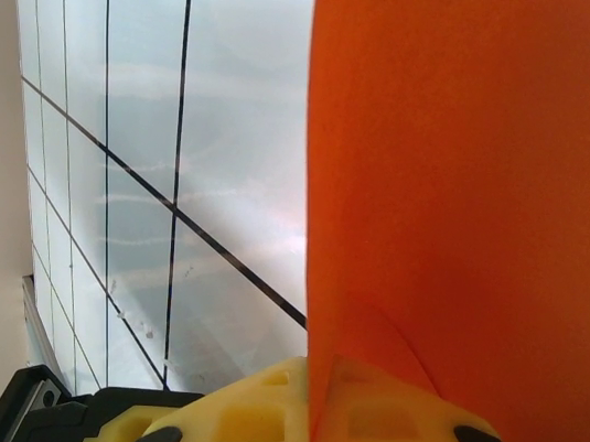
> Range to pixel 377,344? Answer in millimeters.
100 mm
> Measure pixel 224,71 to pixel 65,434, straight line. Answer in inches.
5.0 in
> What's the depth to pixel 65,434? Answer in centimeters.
13.5 cm
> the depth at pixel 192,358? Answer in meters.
0.201 m
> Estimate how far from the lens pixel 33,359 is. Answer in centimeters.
63.8 cm
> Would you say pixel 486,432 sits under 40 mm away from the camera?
no
